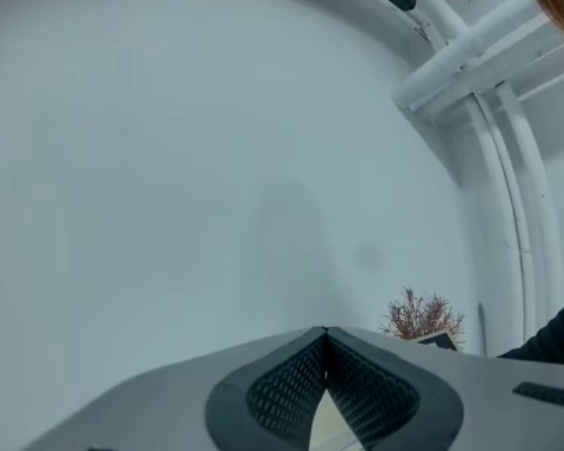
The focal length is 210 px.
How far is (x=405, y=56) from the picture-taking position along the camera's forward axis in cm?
117.8

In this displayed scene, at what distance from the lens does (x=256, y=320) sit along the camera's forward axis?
57.0 centimetres

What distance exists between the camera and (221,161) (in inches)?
24.92

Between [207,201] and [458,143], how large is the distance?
4.992 feet

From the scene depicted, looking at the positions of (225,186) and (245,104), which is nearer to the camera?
(225,186)

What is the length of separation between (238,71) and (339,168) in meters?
0.543

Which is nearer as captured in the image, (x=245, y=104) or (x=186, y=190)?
(x=186, y=190)

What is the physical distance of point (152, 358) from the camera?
0.472 metres

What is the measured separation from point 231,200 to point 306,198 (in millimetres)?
241

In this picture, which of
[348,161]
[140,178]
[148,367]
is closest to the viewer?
[148,367]

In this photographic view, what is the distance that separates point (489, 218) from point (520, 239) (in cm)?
35.9

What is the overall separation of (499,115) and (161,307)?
5.578 feet

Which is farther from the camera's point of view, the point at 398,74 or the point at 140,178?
the point at 398,74

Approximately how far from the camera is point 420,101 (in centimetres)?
100.4

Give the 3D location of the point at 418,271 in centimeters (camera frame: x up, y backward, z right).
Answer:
(-20.4, -77.6, 58.1)

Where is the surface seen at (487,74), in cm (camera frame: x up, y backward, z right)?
(78.3, -60.3, 98.3)

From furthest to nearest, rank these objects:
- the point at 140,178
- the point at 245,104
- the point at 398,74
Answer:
the point at 398,74
the point at 245,104
the point at 140,178

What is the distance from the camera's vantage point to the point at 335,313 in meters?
0.636

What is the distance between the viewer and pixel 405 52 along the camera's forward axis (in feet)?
3.926

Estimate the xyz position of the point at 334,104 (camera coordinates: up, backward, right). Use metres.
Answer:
(0.532, -0.820, 0.210)

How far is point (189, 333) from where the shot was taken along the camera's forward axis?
1.691ft

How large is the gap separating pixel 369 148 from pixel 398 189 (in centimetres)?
22.5

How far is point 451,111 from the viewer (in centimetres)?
99.1
